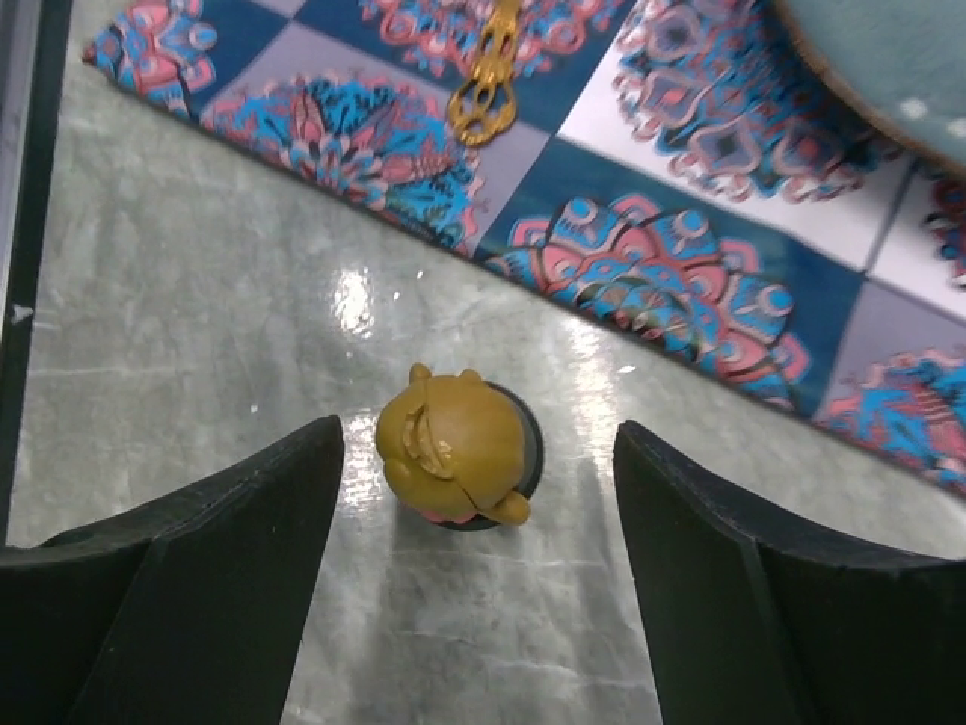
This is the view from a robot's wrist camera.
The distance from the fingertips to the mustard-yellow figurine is 1.6cm.
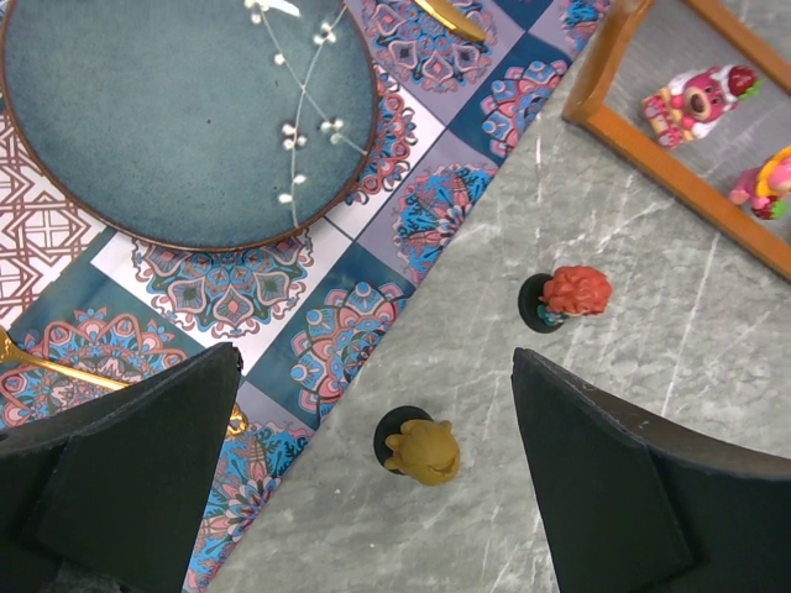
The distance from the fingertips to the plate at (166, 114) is 24.1cm.
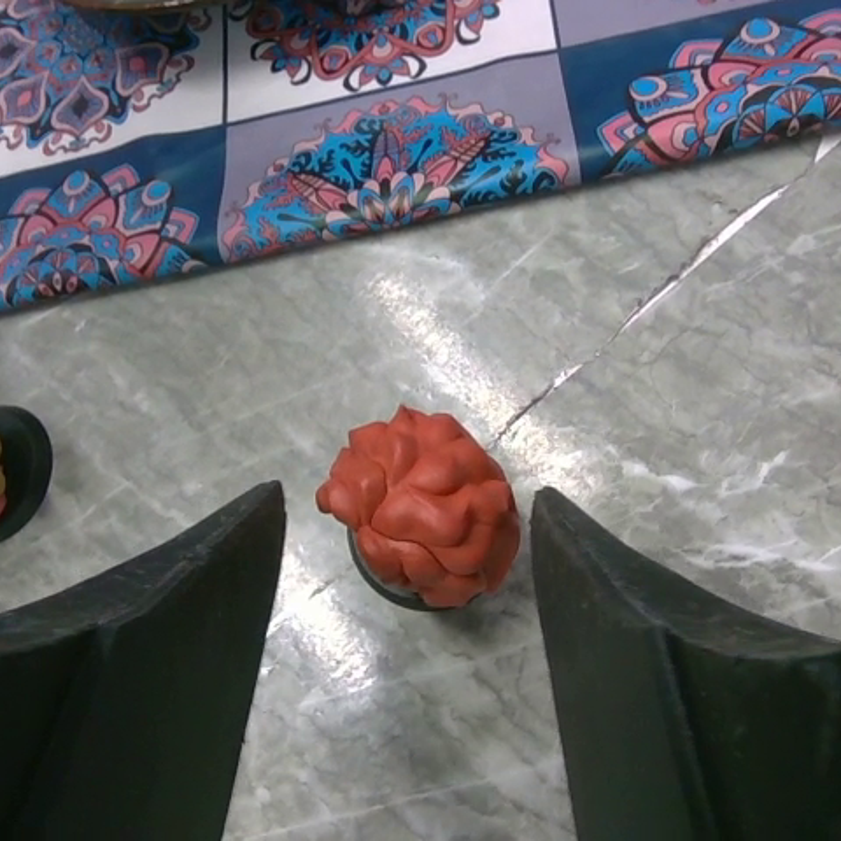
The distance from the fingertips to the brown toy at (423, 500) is 1.3cm.
